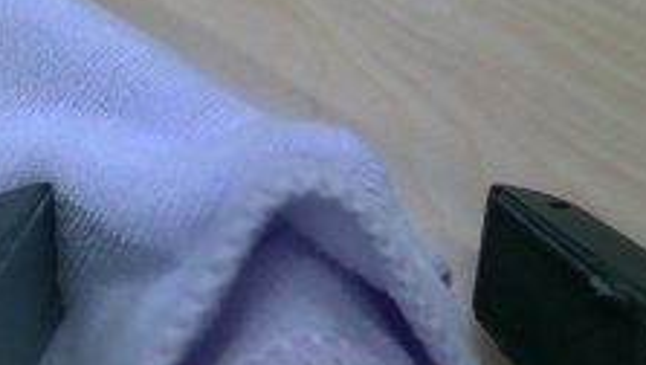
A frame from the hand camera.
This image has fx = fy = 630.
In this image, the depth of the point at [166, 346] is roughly 7.5 centimetres.
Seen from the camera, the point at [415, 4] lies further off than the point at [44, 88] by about 2.9 centimetres.
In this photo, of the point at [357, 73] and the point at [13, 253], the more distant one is the point at [357, 73].
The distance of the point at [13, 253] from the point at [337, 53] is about 9.2 centimetres.
